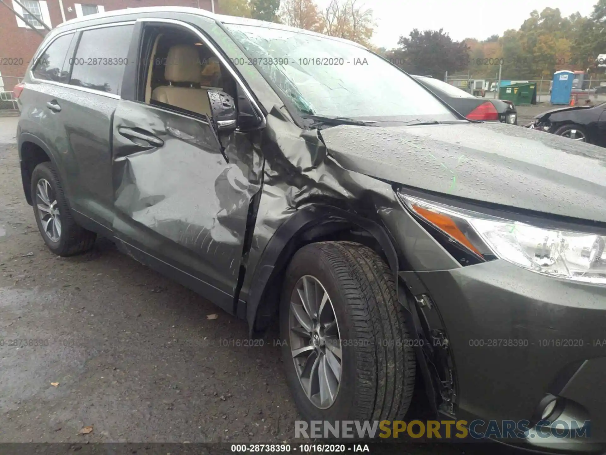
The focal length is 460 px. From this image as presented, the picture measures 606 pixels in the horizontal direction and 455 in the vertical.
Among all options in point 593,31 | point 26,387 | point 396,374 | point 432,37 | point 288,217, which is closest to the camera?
point 396,374

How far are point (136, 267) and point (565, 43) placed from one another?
5168 centimetres

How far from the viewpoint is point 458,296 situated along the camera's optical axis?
4.84ft

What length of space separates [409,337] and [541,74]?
4561 centimetres

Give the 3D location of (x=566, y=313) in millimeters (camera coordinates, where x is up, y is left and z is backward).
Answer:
(-253, -780, -1352)

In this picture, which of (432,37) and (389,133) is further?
(432,37)

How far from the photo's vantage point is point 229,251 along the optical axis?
2.28 meters

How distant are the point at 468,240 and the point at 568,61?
51303 mm

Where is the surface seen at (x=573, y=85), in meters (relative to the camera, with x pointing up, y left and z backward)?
(8.13, -15.53, -26.25)

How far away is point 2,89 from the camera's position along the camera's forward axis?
2856 cm

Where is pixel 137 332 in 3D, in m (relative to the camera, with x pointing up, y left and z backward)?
(-0.67, 1.05, -2.91)

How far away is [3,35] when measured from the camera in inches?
1115

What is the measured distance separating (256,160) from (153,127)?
89 cm

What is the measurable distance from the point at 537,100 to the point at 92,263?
30482mm

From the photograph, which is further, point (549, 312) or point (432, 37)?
point (432, 37)

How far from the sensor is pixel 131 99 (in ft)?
9.61

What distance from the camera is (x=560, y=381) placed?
1410 mm

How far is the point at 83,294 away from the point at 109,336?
2.39 ft

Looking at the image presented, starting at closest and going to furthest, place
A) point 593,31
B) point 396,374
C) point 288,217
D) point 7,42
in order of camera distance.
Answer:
point 396,374
point 288,217
point 7,42
point 593,31

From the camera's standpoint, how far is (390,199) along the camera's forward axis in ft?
5.38

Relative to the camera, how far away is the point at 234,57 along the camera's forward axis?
2312mm

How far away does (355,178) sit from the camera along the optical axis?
5.76 feet

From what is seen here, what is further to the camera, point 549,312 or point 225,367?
point 225,367
